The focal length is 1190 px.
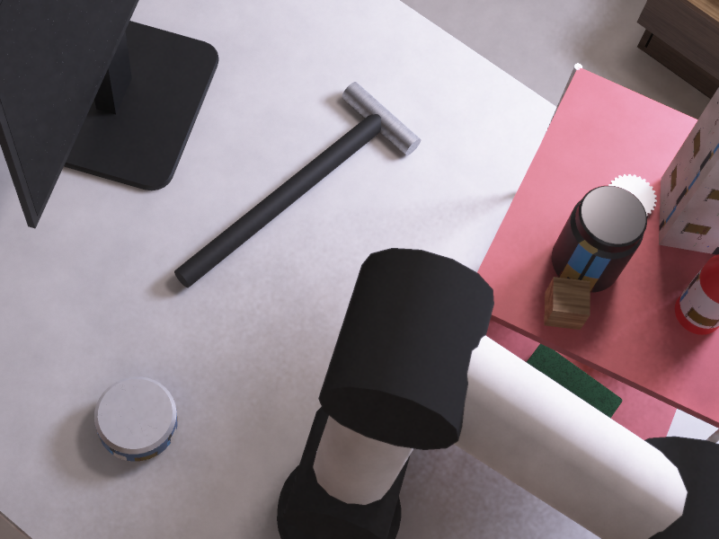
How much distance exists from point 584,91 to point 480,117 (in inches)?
11.65

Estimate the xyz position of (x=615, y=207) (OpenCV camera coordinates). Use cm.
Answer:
(22.1, -5.3, 103.0)

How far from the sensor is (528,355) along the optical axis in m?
1.338

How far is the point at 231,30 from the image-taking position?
150.7cm

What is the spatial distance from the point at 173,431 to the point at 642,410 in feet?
1.687

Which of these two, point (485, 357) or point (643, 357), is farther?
point (643, 357)

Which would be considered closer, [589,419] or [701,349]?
[589,419]

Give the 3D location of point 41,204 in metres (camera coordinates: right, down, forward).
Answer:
(-0.323, -0.066, 1.210)

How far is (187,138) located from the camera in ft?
4.670

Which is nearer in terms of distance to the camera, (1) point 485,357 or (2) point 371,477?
(1) point 485,357

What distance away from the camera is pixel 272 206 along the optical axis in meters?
1.375

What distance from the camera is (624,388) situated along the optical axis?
4.366ft

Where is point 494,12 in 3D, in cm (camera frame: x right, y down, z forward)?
(30.1, -57.3, 264.9)

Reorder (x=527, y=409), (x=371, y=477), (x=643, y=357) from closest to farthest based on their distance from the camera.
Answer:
(x=527, y=409), (x=371, y=477), (x=643, y=357)

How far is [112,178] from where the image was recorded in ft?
4.561

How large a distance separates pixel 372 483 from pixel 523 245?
0.904 ft

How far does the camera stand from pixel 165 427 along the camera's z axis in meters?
1.238

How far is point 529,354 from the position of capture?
133.8cm

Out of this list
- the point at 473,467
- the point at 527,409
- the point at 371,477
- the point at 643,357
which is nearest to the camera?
the point at 527,409

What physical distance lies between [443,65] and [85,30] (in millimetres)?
499

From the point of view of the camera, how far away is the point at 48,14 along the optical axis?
1.076 m

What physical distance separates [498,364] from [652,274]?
14.57 inches

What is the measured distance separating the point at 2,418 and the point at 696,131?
76.2cm
